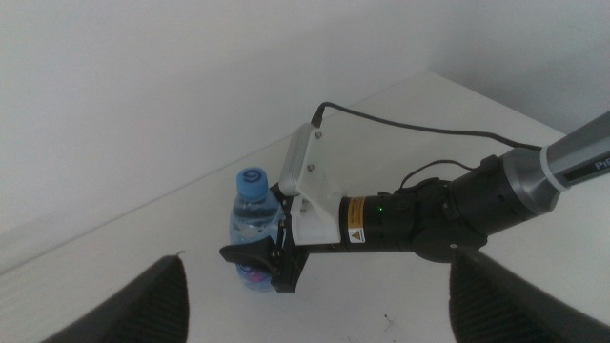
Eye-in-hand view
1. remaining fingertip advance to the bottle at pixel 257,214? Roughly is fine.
30cm or so.
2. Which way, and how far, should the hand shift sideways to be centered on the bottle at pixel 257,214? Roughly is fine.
Should be 5cm to the left.
